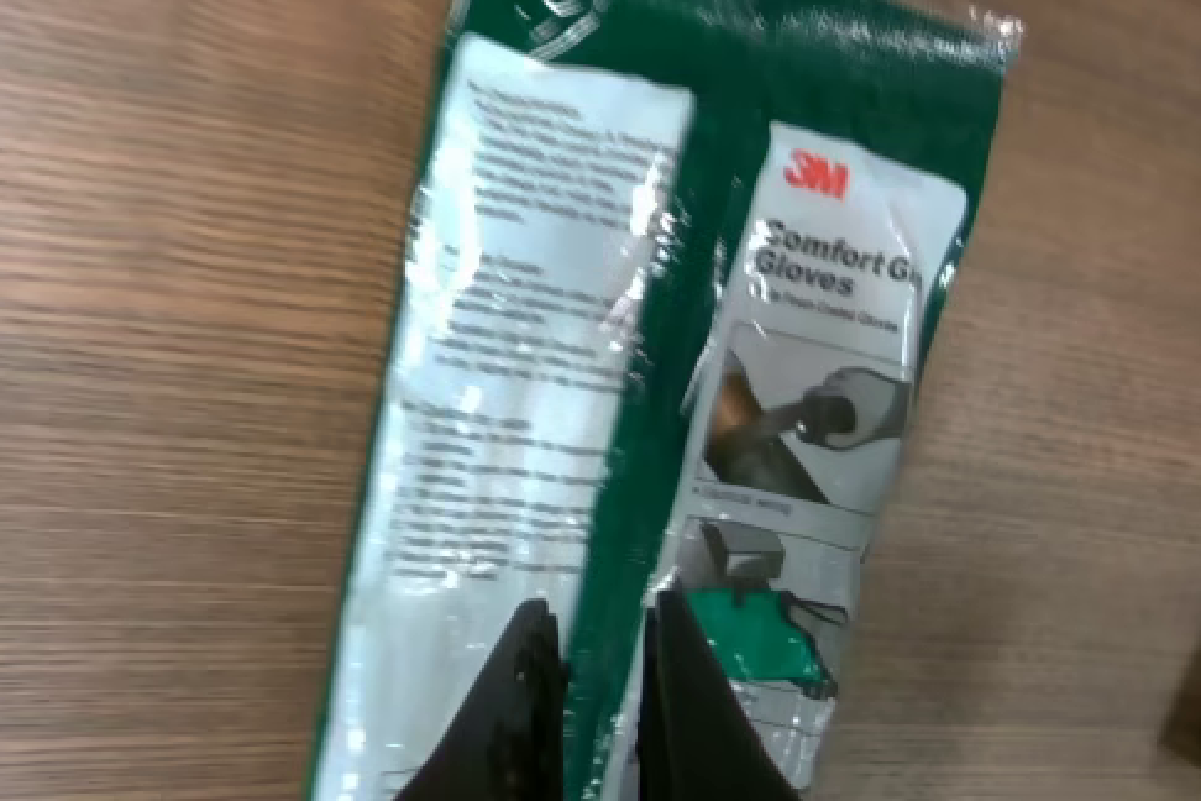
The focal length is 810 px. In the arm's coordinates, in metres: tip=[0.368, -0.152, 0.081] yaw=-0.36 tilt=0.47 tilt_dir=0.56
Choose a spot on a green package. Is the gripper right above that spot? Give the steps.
Green package: pixel (710, 124)
Where the gripper would land: (490, 480)
Gap right in the image ≈ 0.050 m
Gap up in the image ≈ 0.078 m
Image right, in the arm's axes = (cos(yaw), sin(yaw)) = (cos(-0.36), sin(-0.36)) = (0.936, -0.352)
Image up, in the arm's axes = (-sin(yaw), cos(yaw)) = (0.352, 0.936)
Move = gap right × image right + gap up × image up = 0.050 × (0.936, -0.352) + 0.078 × (0.352, 0.936) = (0.074, 0.055) m
Goal = tip + move = (0.368, -0.152) + (0.074, 0.055) = (0.442, -0.097) m
Length of the move = √(0.074² + 0.055²) = 0.092 m
Lined up (within 0.02 m)? 0.092 ≥ 0.02, so no
